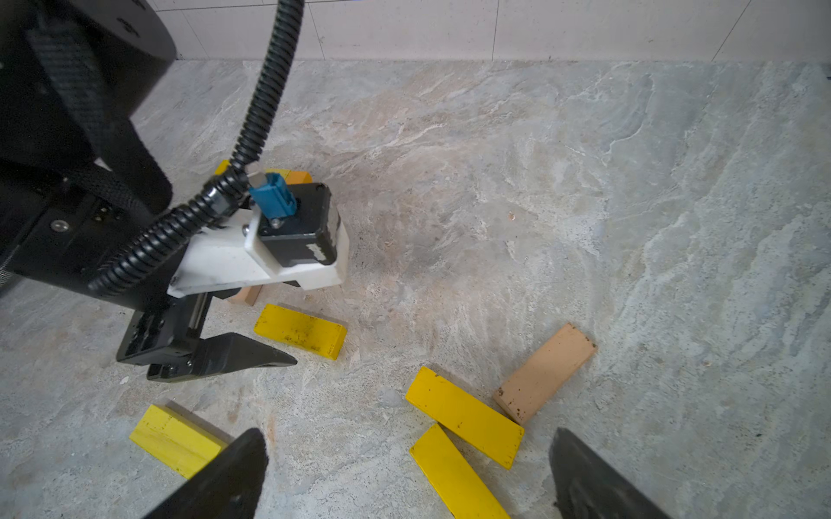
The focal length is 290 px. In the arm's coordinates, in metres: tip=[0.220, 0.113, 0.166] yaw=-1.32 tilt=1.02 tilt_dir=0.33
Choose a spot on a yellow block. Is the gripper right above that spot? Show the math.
Yellow block: pixel (483, 426)
Going straight down, the gripper lands at: (431, 457)
Error right in the image ≈ 0.041 m
Error up in the image ≈ 0.020 m
Image right, in the arm's axes = (cos(yaw), sin(yaw)) = (cos(-1.32), sin(-1.32)) = (0.248, -0.969)
Image up, in the arm's axes = (-sin(yaw), cos(yaw)) = (0.969, 0.248)
Move = error right * image right + error up * image up = 0.041 * (0.248, -0.969) + 0.020 * (0.969, 0.248) = (0.030, -0.035) m
Goal = tip + move = (0.220, 0.113) + (0.030, -0.035) = (0.250, 0.078) m
Distance to move = sqrt(0.030^2 + (-0.035)^2) = 0.046 m
Lined up (within 0.02 m)? 0.046 >= 0.02, so no
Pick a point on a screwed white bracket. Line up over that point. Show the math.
Screwed white bracket: pixel (226, 260)
Going straight down, the gripper lands at: (431, 457)
Error right in the image ≈ -0.093 m
Error up in the image ≈ 0.079 m
Image right, in the arm's axes = (cos(yaw), sin(yaw)) = (cos(-1.32), sin(-1.32)) = (0.248, -0.969)
Image up, in the arm's axes = (-sin(yaw), cos(yaw)) = (0.969, 0.248)
Move = error right * image right + error up * image up = -0.093 * (0.248, -0.969) + 0.079 * (0.969, 0.248) = (0.053, 0.110) m
Goal = tip + move = (0.220, 0.113) + (0.053, 0.110) = (0.273, 0.223) m
Distance to move = sqrt(0.053^2 + 0.110^2) = 0.122 m
Lined up before the move (within 0.02 m)? 0.122 >= 0.02, so no
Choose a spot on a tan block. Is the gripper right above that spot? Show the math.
Tan block: pixel (567, 350)
Going straight down, the gripper lands at: (431, 457)
Error right in the image ≈ 0.116 m
Error up in the image ≈ 0.071 m
Image right, in the arm's axes = (cos(yaw), sin(yaw)) = (cos(-1.32), sin(-1.32)) = (0.248, -0.969)
Image up, in the arm's axes = (-sin(yaw), cos(yaw)) = (0.969, 0.248)
Move = error right * image right + error up * image up = 0.116 * (0.248, -0.969) + 0.071 * (0.969, 0.248) = (0.098, -0.095) m
Goal = tip + move = (0.220, 0.113) + (0.098, -0.095) = (0.318, 0.018) m
Distance to move = sqrt(0.098^2 + (-0.095)^2) = 0.136 m
Lined up (within 0.02 m)? 0.136 >= 0.02, so no
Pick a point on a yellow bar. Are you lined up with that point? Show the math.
Yellow bar: pixel (284, 325)
Going straight down, the gripper lands at: (431, 457)
Error right in the image ≈ -0.140 m
Error up in the image ≈ 0.106 m
Image right, in the arm's axes = (cos(yaw), sin(yaw)) = (cos(-1.32), sin(-1.32)) = (0.248, -0.969)
Image up, in the arm's axes = (-sin(yaw), cos(yaw)) = (0.969, 0.248)
Move = error right * image right + error up * image up = -0.140 * (0.248, -0.969) + 0.106 * (0.969, 0.248) = (0.068, 0.162) m
Goal = tip + move = (0.220, 0.113) + (0.068, 0.162) = (0.288, 0.275) m
Distance to move = sqrt(0.068^2 + 0.162^2) = 0.176 m
Lined up (within 0.02 m)? 0.176 >= 0.02, so no
